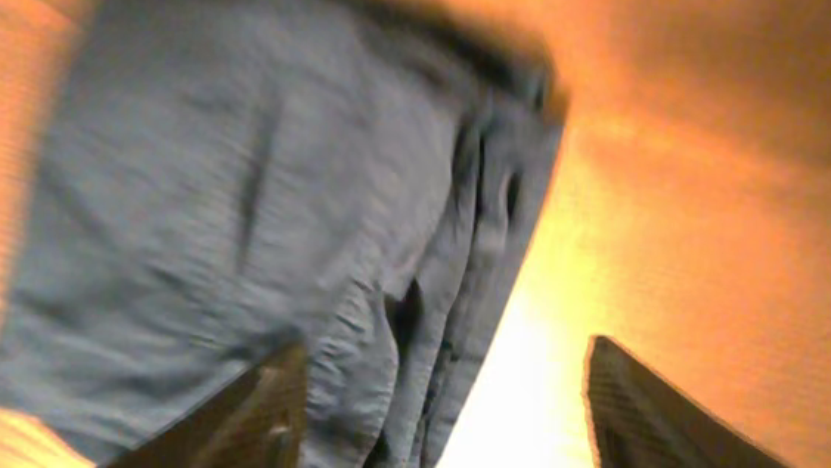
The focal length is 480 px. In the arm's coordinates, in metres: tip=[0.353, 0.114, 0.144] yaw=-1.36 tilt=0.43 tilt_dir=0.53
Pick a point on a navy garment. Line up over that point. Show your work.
Navy garment: pixel (298, 148)
Where the gripper would land: (488, 261)
Error right in the picture ≈ -0.104 m
Error up in the picture ≈ 0.060 m
Picture right, in the arm's axes = (cos(yaw), sin(yaw)) = (cos(-1.36), sin(-1.36)) = (0.209, -0.978)
Picture up, in the arm's axes = (-sin(yaw), cos(yaw)) = (0.978, 0.209)
Move = error right × picture right + error up × picture up = -0.104 × (0.209, -0.978) + 0.060 × (0.978, 0.209) = (0.037, 0.114) m
Goal = tip + move = (0.353, 0.114) + (0.037, 0.114) = (0.390, 0.228) m
Length of the move = √(0.037² + 0.114²) = 0.120 m
Already lined up (within 0.02 m)? 0.120 ≥ 0.02, so no
